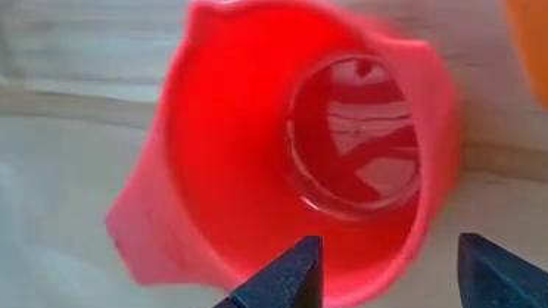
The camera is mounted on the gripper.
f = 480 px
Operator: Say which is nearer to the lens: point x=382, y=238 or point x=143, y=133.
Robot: point x=382, y=238
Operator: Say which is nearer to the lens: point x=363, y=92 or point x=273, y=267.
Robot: point x=273, y=267
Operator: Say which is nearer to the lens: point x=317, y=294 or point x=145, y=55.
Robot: point x=317, y=294
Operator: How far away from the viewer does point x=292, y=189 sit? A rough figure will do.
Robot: roughly 17 cm
